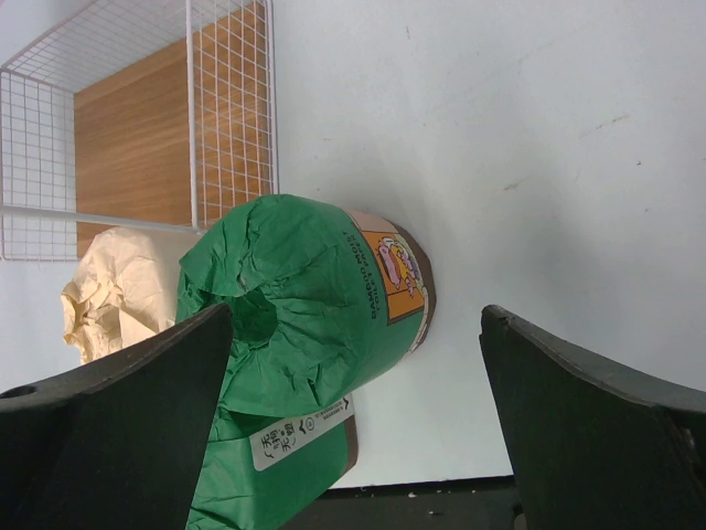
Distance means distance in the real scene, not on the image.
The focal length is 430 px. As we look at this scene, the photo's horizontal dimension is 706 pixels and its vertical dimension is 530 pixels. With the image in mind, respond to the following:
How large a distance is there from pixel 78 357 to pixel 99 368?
1.665ft

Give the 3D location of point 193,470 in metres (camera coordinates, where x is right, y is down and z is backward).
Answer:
(-0.050, 0.054, -0.119)

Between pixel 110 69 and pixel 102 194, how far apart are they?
0.132 m

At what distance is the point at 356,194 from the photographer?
0.315 meters

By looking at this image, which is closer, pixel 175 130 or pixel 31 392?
pixel 31 392

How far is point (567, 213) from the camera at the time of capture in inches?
9.74

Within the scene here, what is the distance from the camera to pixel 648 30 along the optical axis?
22.9 centimetres

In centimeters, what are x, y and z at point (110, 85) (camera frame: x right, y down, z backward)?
(-29.0, -19.7, -47.1)

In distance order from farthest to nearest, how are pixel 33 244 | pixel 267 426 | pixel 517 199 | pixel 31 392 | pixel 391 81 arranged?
pixel 33 244, pixel 391 81, pixel 517 199, pixel 267 426, pixel 31 392

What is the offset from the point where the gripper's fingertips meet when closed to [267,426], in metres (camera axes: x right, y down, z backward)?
(-0.040, 0.042, -0.018)

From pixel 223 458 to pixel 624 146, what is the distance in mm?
235

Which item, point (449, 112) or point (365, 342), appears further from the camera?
point (449, 112)

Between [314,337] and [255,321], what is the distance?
0.029m

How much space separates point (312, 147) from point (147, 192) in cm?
20.3

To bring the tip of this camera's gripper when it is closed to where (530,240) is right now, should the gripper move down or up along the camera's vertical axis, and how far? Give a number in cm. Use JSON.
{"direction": "up", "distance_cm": 3.3}

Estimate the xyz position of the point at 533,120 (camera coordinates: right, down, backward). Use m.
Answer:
(0.087, -0.083, -0.257)

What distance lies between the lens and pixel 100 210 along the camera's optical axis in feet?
1.563

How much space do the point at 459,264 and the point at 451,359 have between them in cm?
5.8

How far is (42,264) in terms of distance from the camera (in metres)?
0.553

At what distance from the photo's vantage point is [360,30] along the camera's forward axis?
31.6 cm

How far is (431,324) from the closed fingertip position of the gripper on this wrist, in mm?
143

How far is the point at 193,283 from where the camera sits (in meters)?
0.143

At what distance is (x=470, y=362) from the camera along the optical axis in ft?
0.896

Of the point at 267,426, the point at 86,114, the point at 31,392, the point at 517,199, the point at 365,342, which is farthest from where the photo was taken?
the point at 86,114

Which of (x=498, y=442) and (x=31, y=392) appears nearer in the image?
(x=31, y=392)

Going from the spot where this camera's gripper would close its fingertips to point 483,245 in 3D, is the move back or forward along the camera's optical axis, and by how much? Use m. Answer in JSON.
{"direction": "forward", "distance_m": 0.121}

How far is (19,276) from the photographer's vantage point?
589 mm
